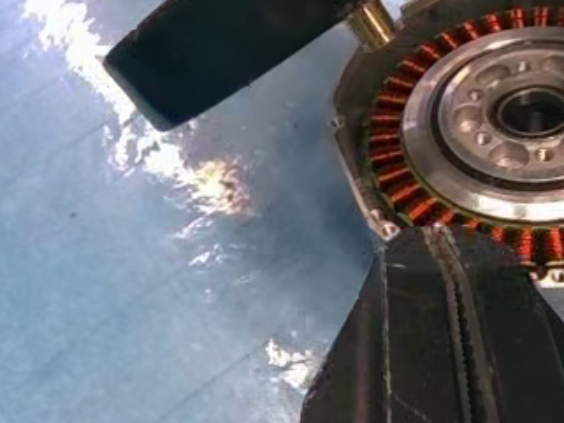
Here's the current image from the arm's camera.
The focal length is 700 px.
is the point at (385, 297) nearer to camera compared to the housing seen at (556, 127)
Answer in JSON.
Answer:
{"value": true}
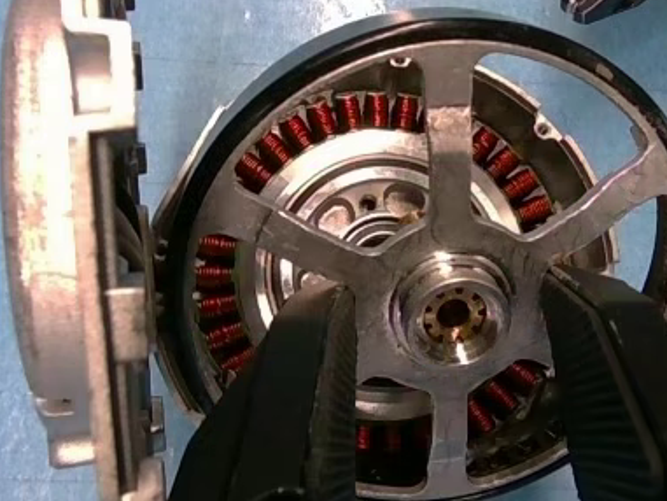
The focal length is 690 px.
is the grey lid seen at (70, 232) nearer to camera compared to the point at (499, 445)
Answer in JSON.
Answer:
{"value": true}
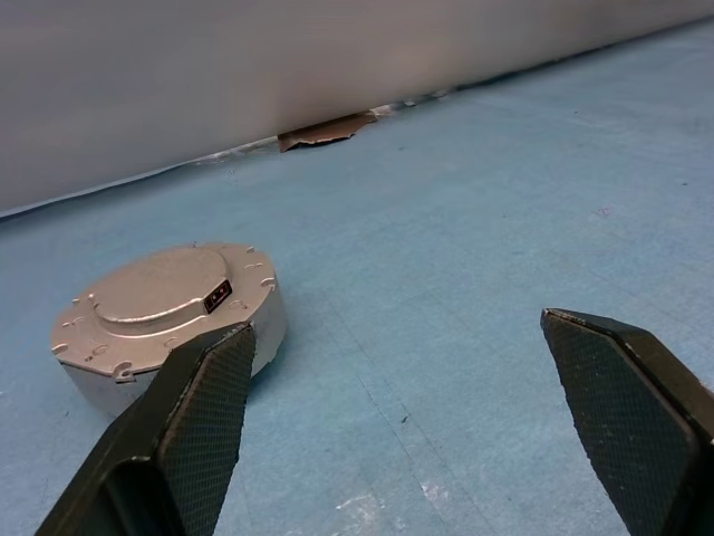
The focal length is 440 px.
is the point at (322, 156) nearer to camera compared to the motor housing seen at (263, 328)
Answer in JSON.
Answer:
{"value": false}
